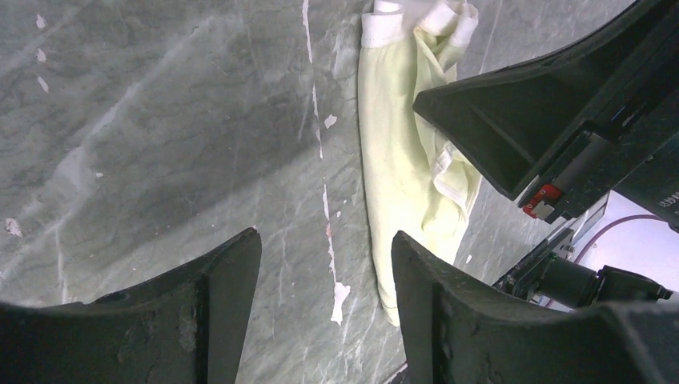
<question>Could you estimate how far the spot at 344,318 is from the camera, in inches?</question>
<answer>10.3 inches</answer>
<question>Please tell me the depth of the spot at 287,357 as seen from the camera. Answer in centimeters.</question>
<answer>23.4 centimeters</answer>
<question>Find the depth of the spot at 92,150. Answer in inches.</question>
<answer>5.2 inches</answer>
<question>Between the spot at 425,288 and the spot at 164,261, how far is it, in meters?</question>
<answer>0.126 meters</answer>
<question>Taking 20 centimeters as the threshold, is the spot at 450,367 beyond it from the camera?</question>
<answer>no</answer>
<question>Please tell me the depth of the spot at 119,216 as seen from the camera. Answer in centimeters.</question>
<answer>14.4 centimeters</answer>
